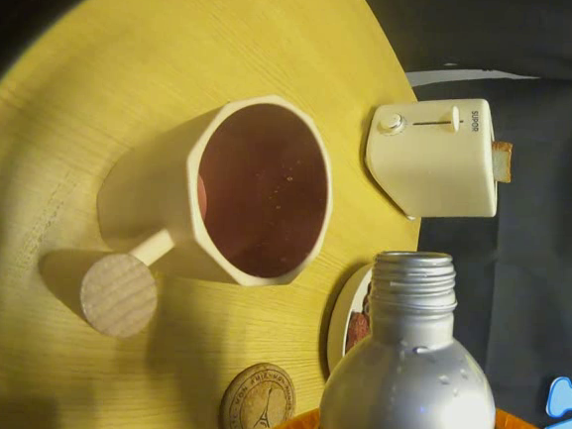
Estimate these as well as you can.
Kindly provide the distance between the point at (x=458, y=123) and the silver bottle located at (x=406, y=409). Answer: ~14.8in
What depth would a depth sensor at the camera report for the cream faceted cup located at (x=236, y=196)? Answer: It's 7.5in away.
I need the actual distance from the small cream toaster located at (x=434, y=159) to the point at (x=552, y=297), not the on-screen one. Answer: Just about 18.3in.
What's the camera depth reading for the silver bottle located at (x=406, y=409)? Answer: I'd say 2.7in.
